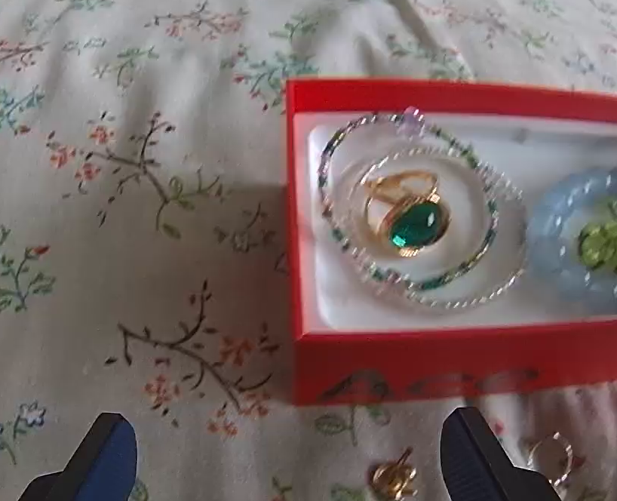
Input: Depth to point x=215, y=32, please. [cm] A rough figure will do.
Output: about 28 cm
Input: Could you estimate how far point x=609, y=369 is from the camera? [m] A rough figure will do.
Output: about 0.17 m
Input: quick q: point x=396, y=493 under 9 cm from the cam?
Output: nope
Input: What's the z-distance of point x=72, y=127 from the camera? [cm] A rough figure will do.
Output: about 23 cm
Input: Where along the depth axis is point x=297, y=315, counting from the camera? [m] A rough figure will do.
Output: about 0.13 m
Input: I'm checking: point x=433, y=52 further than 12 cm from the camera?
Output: yep
